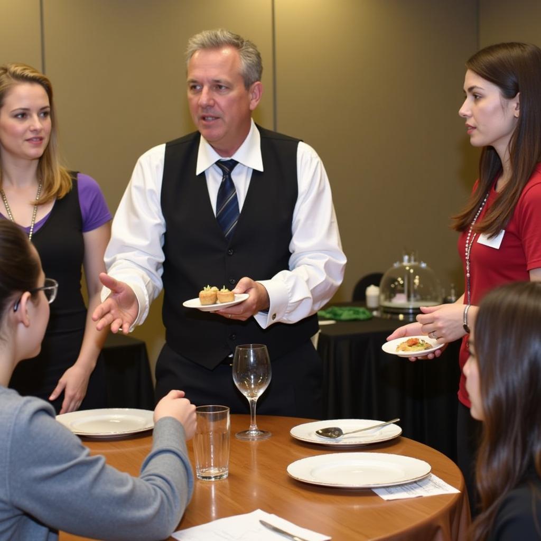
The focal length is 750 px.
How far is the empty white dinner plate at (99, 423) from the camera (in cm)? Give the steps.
Edges: (58, 420), (153, 415)
True size ≈ 26.2 cm
Size in the image = √((153 − 58)² + (420 − 415)²) = 95 px
Depth = focal length × true size / size in the image = 750 × 26.2 / 95 = 206.8 cm
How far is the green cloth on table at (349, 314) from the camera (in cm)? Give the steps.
Edges: (318, 313), (372, 313)
True size ≈ 31.4 cm
Size in the image = 372 − 318 = 54 px
Depth = focal length × true size / size in the image = 750 × 31.4 / 54 = 436.1 cm
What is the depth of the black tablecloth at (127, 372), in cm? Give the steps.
Edges: (125, 335), (129, 408)
True size ≈ 36.0 cm
Size in the image = √((129 − 125)² + (408 − 335)²) = 73 px
Depth = focal length × true size / size in the image = 750 × 36.0 / 73 = 369.9 cm
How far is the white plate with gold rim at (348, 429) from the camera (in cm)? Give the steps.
Edges: (290, 433), (401, 433)
True size ≈ 28.2 cm
Size in the image = 401 − 290 = 111 px
Depth = focal length × true size / size in the image = 750 × 28.2 / 111 = 190.5 cm
